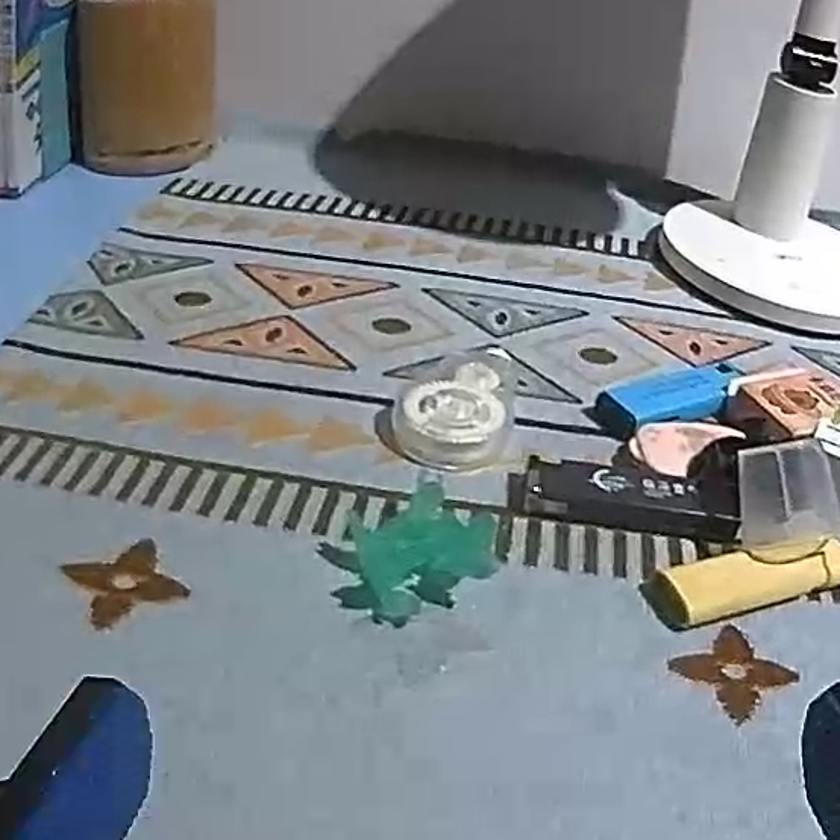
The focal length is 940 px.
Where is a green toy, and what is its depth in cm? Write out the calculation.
Pixel: (411, 555)
Edge pixels: (342, 604), (481, 514)
Size in the image = √((481 − 342)² + (604 − 514)²) = 166 px
Actual size ≈ 5.5 cm
Distance = focal length × actual size ÷ size in the image = 940 × 5.5 ÷ 166 = 31.1 cm
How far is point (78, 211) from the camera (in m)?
0.508
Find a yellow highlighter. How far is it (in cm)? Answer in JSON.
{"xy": [760, 584], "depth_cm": 30.9}
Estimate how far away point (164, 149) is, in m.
0.564
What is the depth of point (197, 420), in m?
0.361
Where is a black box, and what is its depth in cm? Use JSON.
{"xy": [630, 493], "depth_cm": 33.8}
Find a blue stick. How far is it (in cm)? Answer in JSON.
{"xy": [666, 394], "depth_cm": 39.7}
